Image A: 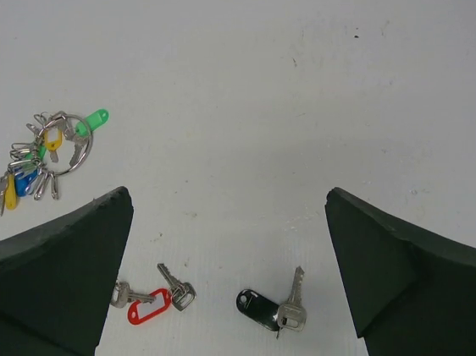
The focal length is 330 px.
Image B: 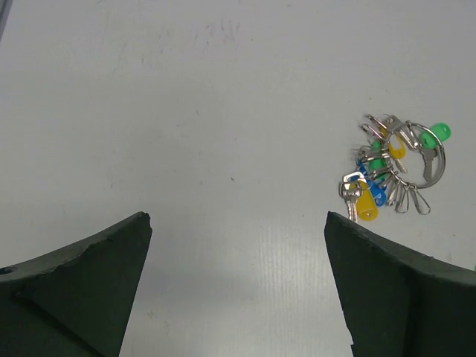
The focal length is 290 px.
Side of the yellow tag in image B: right.
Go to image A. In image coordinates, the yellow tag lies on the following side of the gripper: left.
